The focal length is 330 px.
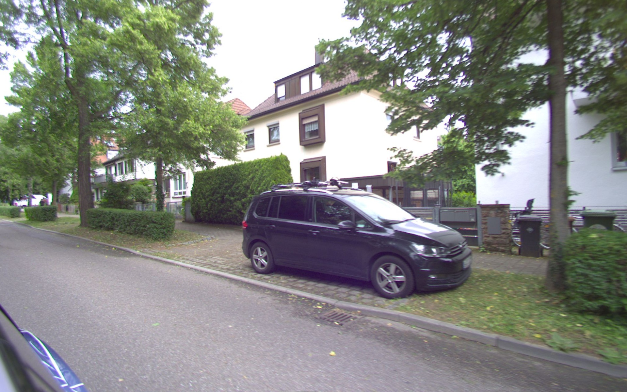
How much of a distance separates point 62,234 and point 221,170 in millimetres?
7665

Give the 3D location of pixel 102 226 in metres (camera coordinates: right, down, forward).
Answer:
(-8.76, 1.30, 13.87)

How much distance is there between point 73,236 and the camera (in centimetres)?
1353

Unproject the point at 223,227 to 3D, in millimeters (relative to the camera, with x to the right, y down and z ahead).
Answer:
(-4064, 1530, 15587)

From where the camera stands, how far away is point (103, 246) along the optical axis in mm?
10928

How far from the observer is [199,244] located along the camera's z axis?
10530 mm

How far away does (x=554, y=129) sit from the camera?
4037 mm

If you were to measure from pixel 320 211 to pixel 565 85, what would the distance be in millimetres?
4646

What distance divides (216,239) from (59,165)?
61.7 feet

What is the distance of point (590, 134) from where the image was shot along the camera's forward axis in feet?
28.3

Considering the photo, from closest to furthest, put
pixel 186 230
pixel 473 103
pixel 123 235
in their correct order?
pixel 473 103 < pixel 123 235 < pixel 186 230

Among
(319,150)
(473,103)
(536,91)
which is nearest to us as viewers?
(536,91)

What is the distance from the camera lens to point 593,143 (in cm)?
855

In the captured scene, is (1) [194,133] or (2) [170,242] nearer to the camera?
(1) [194,133]

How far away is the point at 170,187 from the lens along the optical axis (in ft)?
92.8

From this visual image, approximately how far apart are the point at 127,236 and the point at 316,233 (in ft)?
30.7

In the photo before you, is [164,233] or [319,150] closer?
[164,233]

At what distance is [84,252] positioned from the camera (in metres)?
9.71

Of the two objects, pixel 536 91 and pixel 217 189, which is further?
pixel 217 189

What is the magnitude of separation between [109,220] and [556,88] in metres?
14.6

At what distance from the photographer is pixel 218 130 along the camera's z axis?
444 inches

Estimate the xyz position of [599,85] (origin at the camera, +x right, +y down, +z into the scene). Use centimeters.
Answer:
(371, -136, 415)

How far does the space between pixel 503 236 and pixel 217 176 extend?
40.6ft
